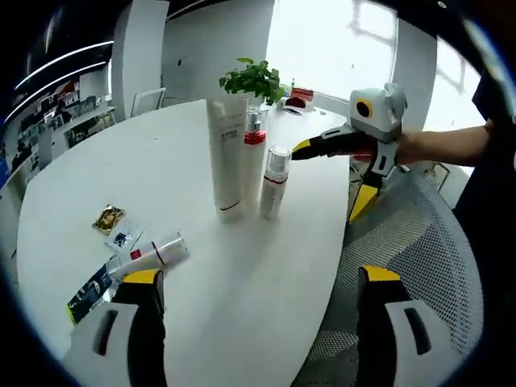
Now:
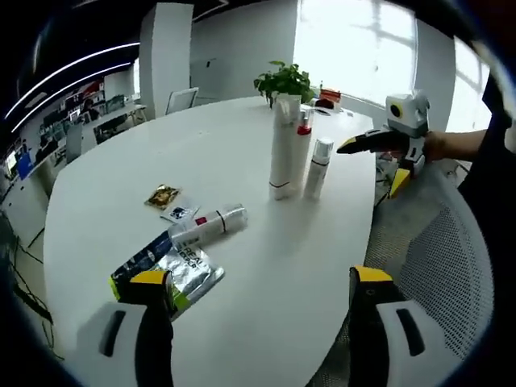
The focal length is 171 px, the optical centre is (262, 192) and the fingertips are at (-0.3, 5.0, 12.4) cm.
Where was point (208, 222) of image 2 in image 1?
[143, 257]
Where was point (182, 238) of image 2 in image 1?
[117, 274]
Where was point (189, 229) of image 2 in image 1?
[124, 264]
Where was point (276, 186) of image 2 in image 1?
[222, 209]
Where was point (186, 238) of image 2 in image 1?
[122, 274]
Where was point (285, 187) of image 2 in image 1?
[234, 208]
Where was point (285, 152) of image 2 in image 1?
[231, 169]
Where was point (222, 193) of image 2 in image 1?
[166, 215]
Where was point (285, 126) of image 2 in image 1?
[226, 136]
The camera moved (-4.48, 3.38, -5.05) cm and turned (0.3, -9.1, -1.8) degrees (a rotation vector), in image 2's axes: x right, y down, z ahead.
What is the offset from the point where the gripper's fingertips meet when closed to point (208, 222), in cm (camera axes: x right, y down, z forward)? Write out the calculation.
Match in image 1: (143, 257)
Lens distortion: too large to triangulate
Depth ~ 23.4 cm
Right of the camera ~ -7.6 cm
Down from the camera ~ 4.3 cm
From the fingertips = (right, down, depth) - fingertips = (-7.6, 4.3, 23.4) - (-0.3, 5.0, 12.4) = (-7.3, -0.7, 11.0) cm
Is that point where the fingertips would close? no
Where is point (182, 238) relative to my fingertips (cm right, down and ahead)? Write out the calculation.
Match in image 1: (117, 274)
Lens distortion: too large to triangulate
Depth ~ 21.1 cm
Right of the camera ~ -10.9 cm
Down from the camera ~ 6.2 cm
From the fingertips = (right, down, depth) - fingertips = (-10.9, 6.2, 21.1) - (-0.3, 5.0, 12.4) = (-10.6, 1.2, 8.7) cm
Is that point where the fingertips would close? no
